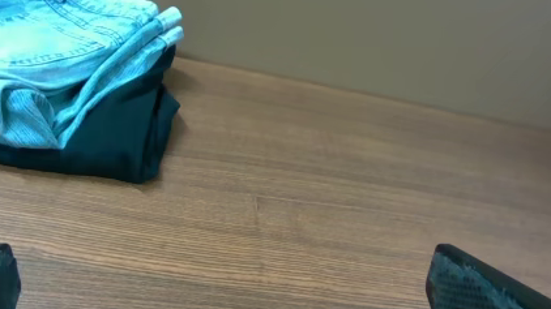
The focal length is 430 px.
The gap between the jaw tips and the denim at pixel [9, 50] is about 37 centimeters.
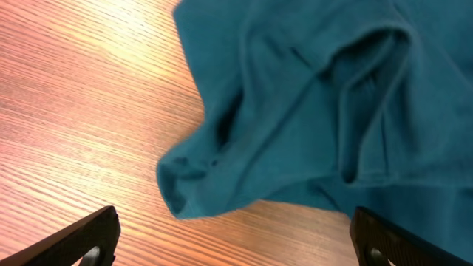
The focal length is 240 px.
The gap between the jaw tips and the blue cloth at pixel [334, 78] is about 15 centimeters.
